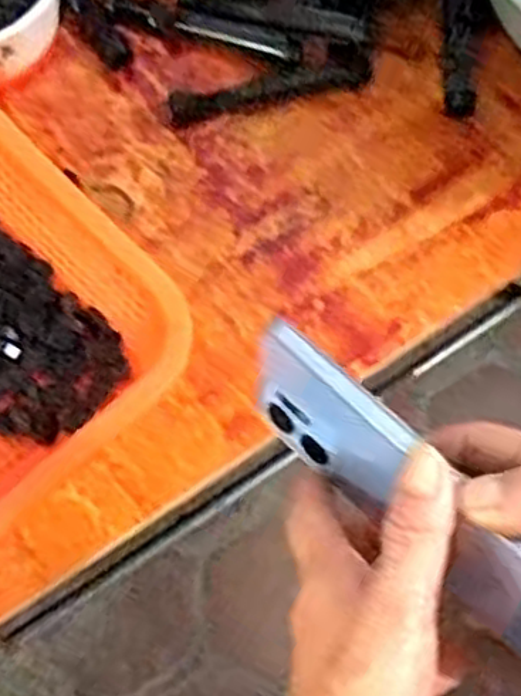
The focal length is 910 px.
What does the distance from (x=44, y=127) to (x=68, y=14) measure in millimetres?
82

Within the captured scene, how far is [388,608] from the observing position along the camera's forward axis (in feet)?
0.964

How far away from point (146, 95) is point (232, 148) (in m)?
0.070

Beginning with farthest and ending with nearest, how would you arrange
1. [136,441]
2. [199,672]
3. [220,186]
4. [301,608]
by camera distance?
[199,672] > [220,186] > [136,441] > [301,608]

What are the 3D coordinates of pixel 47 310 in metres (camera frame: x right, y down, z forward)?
(-0.133, -0.023, 0.592)

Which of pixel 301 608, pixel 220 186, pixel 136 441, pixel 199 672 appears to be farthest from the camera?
pixel 199 672

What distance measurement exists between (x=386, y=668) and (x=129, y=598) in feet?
3.055

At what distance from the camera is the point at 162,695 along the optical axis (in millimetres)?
1144

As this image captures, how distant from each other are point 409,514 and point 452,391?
101.1 centimetres

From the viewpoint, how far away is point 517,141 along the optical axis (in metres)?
0.669

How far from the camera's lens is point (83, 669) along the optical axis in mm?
1140

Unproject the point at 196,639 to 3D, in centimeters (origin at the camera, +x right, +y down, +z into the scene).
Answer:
(-8.1, 37.5, 116.1)

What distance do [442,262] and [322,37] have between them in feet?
0.595

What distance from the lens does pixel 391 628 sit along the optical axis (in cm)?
29.0

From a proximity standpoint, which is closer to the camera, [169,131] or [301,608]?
[301,608]

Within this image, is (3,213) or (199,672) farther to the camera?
(199,672)

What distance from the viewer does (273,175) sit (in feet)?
2.131

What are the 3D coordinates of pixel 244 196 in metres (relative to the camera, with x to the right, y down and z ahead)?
(-0.010, -0.104, 0.644)

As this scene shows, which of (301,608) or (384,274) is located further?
(384,274)

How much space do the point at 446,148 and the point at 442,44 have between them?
0.076 m

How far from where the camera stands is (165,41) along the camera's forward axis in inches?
26.28

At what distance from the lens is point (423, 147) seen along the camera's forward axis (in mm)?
663

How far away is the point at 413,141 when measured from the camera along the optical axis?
0.664 metres
